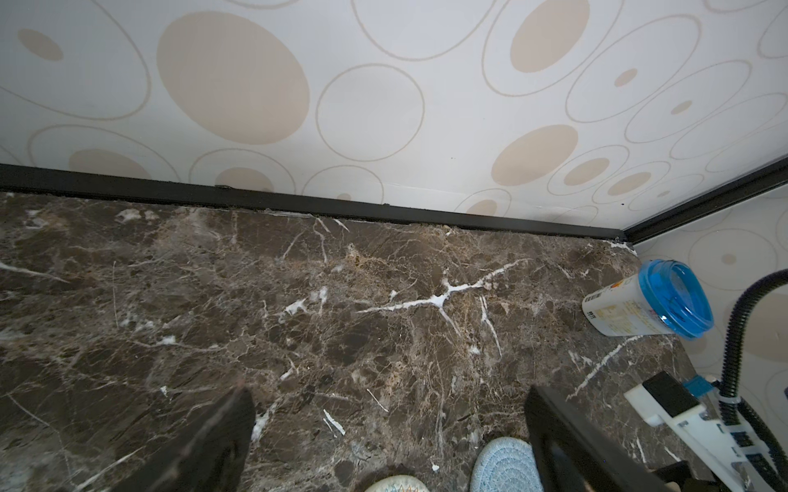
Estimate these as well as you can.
### The blue-lidded jar at (640, 306) is on the left or the right of the end effector? Answer in a sentence.
With the gripper as reference, the blue-lidded jar at (640, 306) sits to the right.

### Distance from the jaw tips to the blue-lidded jar at (640, 306) along the approach axis (inches)? Roughly is fine. Answer in a sentence.
The approach depth from the fingertips to the blue-lidded jar at (640, 306) is about 9 inches.

